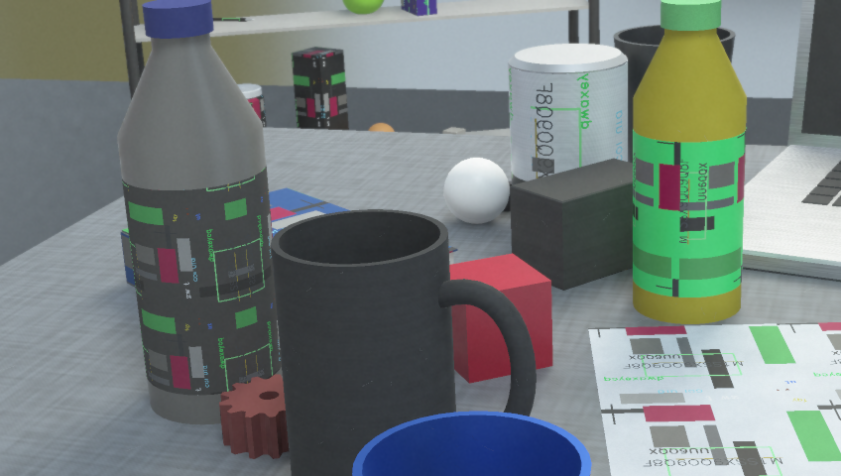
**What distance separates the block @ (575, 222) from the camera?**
~29.9 inches

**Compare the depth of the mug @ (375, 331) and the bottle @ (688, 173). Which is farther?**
the bottle

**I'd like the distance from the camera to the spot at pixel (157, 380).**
~24.9 inches

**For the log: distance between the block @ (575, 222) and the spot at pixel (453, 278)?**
~4.7 inches

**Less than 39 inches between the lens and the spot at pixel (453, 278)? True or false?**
true

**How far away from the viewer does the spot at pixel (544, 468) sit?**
~17.6 inches

